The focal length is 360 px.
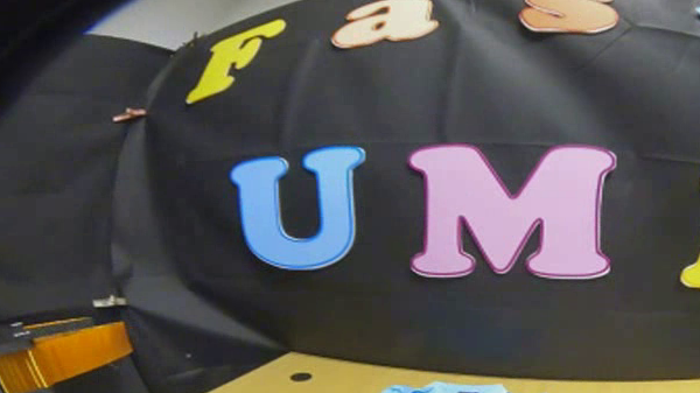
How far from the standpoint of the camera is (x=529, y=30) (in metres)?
0.496

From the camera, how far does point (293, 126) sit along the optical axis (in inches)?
28.83

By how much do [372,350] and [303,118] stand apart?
61.4 centimetres

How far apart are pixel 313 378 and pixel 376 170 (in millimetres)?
563

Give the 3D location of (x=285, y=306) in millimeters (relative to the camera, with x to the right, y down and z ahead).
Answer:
(-176, 285, 834)

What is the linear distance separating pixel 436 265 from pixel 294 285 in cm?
35.8

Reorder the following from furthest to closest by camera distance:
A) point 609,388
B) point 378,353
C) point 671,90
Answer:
point 378,353
point 609,388
point 671,90

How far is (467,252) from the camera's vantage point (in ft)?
1.975

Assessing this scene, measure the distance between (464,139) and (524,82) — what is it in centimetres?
15.3

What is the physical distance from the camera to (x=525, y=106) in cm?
51.7

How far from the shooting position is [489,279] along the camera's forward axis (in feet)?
1.935

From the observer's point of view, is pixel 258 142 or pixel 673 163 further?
pixel 258 142

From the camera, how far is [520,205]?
54.1 centimetres

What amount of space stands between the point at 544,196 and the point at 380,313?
1.422 ft

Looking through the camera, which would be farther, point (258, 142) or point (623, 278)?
point (258, 142)

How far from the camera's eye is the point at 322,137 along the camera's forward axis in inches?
27.79

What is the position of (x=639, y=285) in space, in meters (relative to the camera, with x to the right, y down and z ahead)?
(0.502, 0.157, 0.446)

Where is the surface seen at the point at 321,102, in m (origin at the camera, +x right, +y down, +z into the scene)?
(-0.081, -0.225, 0.704)

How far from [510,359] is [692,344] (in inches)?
16.22

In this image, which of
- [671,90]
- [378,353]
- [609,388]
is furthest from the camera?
[378,353]

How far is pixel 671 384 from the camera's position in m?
0.424

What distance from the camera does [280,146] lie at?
0.745 m

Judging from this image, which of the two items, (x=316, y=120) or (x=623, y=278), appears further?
(x=316, y=120)
